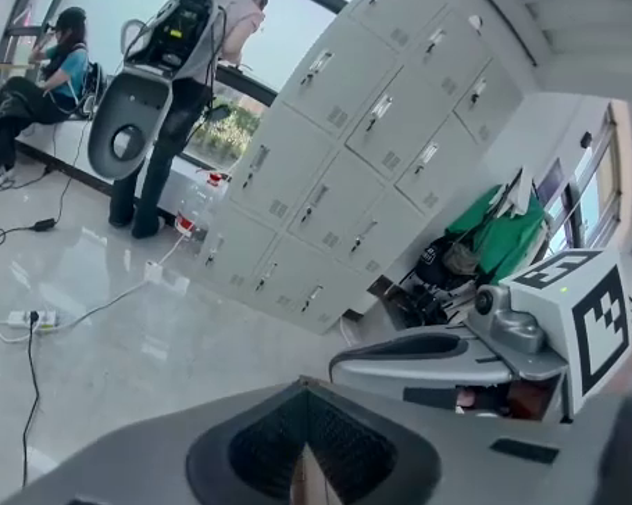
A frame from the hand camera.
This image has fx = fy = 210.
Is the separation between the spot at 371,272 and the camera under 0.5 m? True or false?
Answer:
False
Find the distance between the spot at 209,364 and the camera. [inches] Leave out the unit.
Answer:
29.2
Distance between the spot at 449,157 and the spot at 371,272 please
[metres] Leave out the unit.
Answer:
0.716
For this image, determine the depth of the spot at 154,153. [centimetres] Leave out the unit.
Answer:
91.2
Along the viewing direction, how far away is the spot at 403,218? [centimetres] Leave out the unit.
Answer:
103.6
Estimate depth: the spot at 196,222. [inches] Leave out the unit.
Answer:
42.2
